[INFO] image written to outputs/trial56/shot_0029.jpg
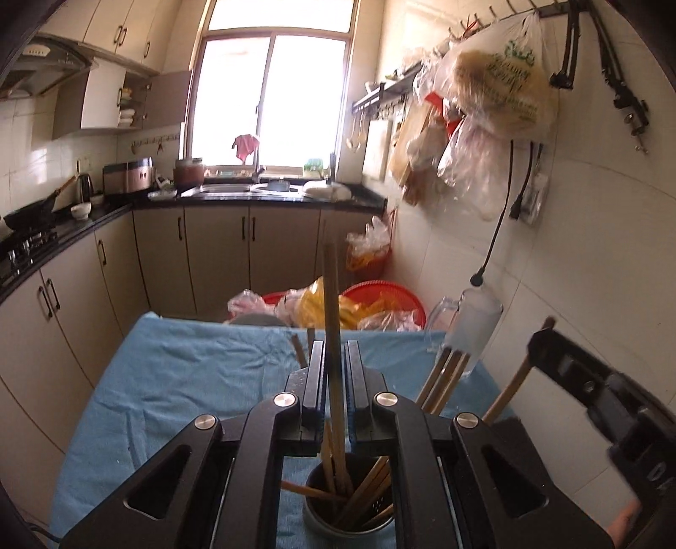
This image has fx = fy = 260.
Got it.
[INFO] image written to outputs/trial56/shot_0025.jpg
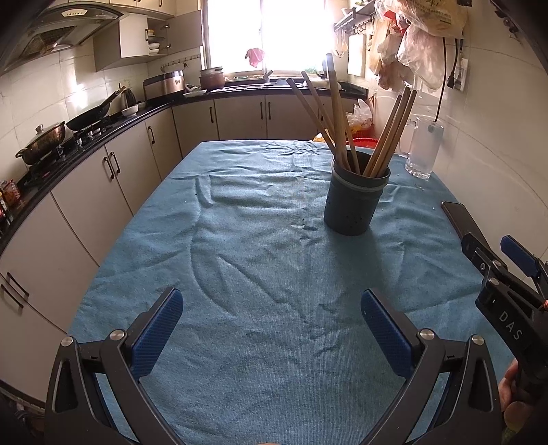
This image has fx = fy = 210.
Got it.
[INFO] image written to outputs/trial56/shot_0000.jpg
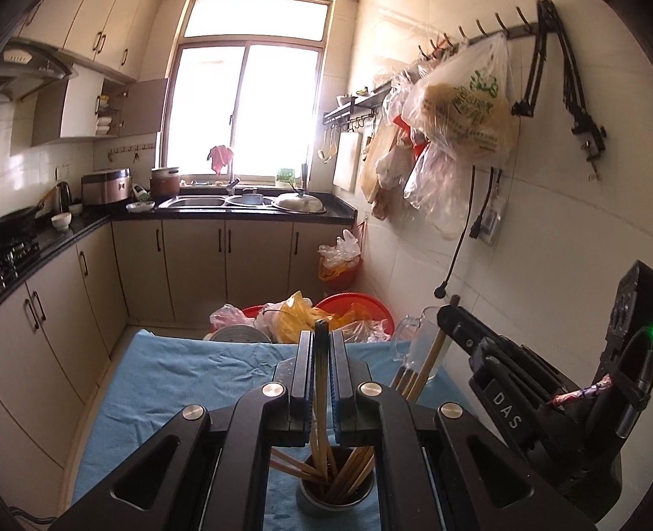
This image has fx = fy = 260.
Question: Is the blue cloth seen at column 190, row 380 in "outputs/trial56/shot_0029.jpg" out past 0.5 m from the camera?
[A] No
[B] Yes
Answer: A

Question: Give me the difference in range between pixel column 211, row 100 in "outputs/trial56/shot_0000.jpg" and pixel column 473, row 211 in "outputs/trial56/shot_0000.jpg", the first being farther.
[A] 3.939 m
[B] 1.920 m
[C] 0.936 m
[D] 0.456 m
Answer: C

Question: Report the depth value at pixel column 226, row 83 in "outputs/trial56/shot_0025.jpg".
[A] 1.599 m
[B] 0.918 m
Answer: A

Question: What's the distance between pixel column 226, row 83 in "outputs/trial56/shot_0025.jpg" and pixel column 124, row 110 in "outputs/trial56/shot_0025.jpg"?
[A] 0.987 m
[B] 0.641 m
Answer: A

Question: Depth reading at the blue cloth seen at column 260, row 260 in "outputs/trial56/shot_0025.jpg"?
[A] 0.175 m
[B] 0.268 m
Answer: B

